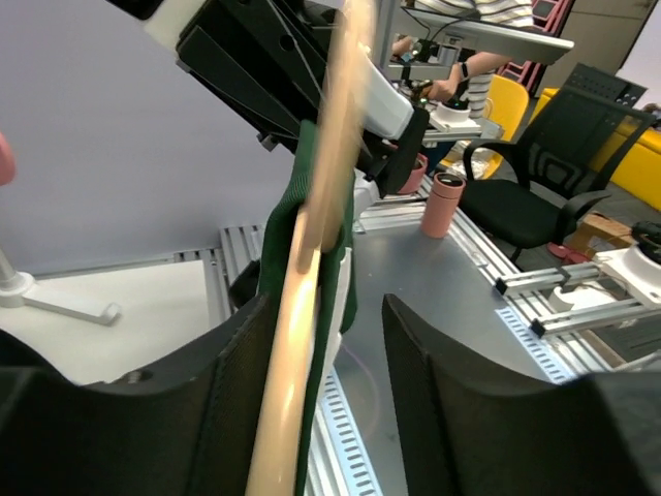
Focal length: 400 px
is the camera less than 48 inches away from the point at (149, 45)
Yep

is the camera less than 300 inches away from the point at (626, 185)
Yep

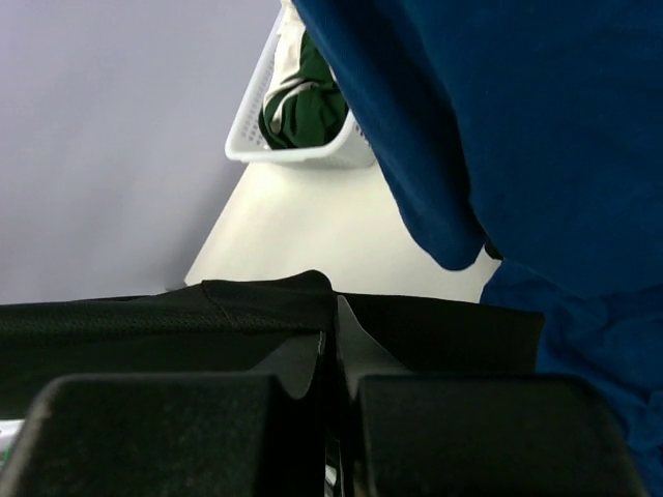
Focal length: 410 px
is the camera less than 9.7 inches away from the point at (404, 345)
Yep

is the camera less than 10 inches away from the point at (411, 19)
Yep

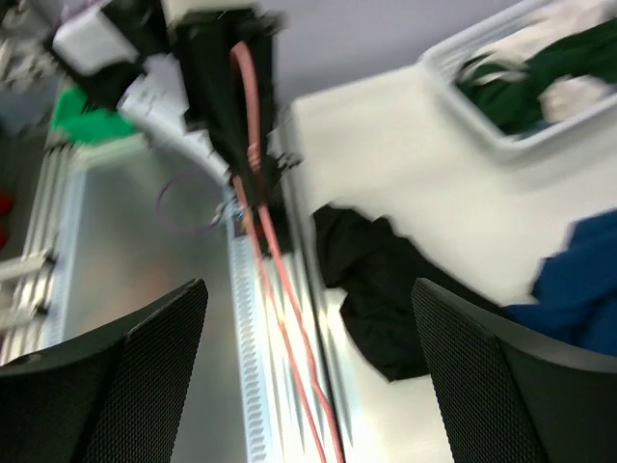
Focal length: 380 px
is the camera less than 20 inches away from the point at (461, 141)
Nope

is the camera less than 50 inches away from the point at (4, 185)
Nope

